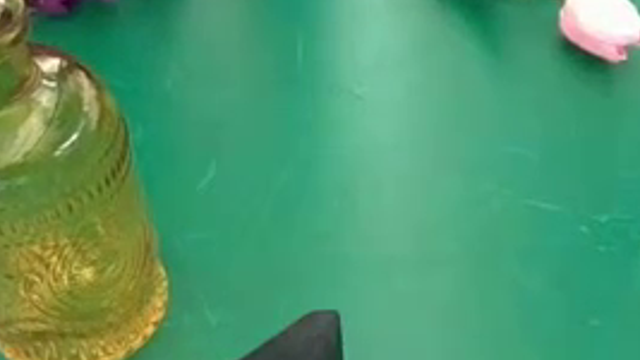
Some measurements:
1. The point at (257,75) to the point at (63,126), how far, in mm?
Around 177 millimeters.
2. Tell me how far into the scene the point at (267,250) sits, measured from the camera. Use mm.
Around 315 millimeters.
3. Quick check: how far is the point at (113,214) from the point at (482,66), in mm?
Around 221 millimeters.
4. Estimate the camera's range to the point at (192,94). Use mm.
Around 384 millimeters.
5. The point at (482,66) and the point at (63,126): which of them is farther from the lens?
The point at (482,66).
